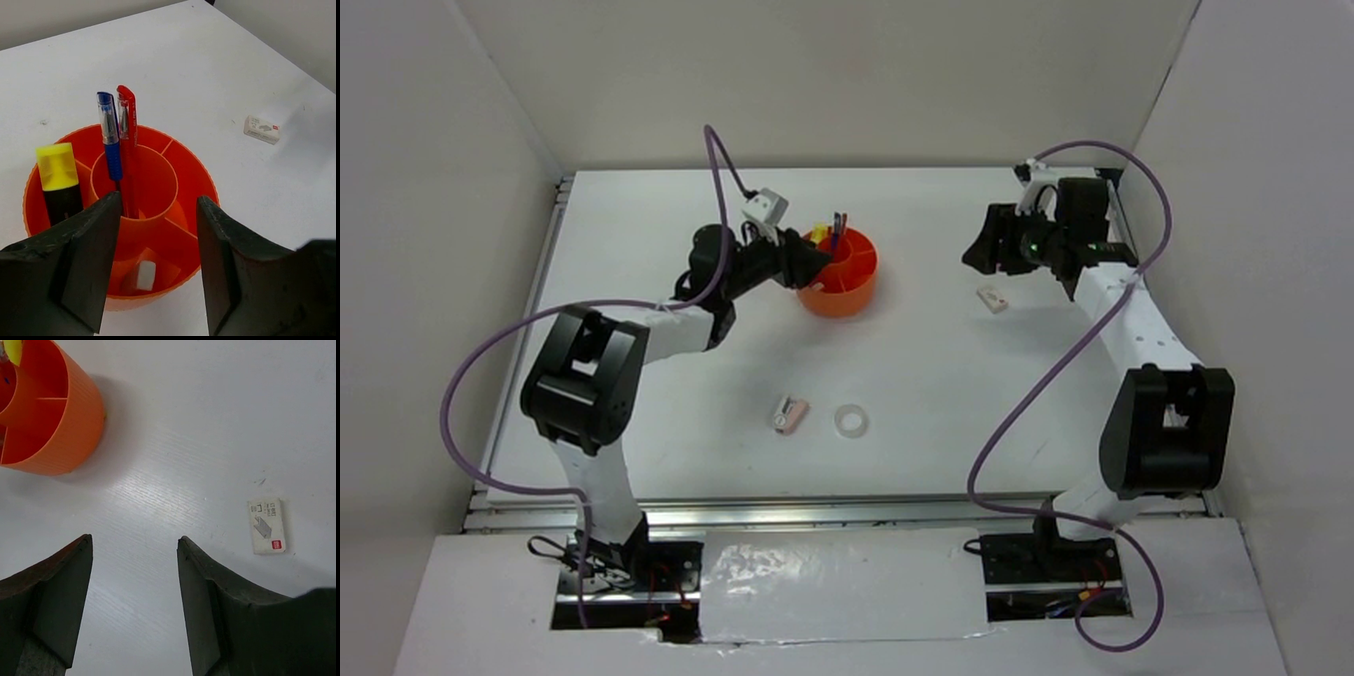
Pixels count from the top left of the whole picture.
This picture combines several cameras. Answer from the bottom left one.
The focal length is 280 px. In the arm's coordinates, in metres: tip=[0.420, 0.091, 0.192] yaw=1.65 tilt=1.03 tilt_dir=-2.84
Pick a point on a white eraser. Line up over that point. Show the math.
White eraser: at (266, 525)
Where the gripper would land: (193, 540)
Offset right in the image ≈ 0.076 m
Offset up in the image ≈ 0.015 m
Image right, in the arm's axes = (cos(yaw), sin(yaw)) = (cos(1.65), sin(1.65)) = (-0.079, 0.997)
Image up, in the arm's axes = (-sin(yaw), cos(yaw)) = (-0.997, -0.079)
Move = offset right * image right + offset up * image up = 0.076 * (-0.079, 0.997) + 0.015 * (-0.997, -0.079) = (-0.021, 0.075) m
Goal = tip + move = (0.420, 0.091) + (-0.021, 0.075) = (0.399, 0.166) m
Length of the move = sqrt((-0.021)^2 + 0.075^2) = 0.078 m
Lined up before the move (within 0.02 m)? 0.078 >= 0.02, so no
